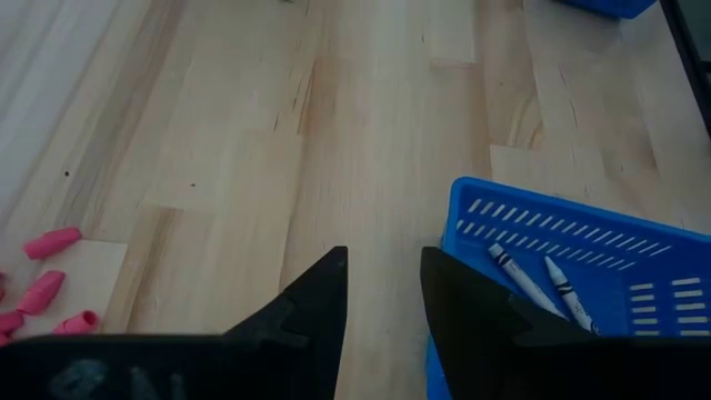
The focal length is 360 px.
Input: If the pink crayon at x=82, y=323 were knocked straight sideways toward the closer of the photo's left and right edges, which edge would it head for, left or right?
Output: Left.
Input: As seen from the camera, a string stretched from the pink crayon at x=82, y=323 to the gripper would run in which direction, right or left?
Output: Right.
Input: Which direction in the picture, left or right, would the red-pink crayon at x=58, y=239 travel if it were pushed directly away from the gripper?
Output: Left.
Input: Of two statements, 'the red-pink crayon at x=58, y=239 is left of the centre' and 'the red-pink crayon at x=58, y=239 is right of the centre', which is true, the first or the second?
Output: The first.
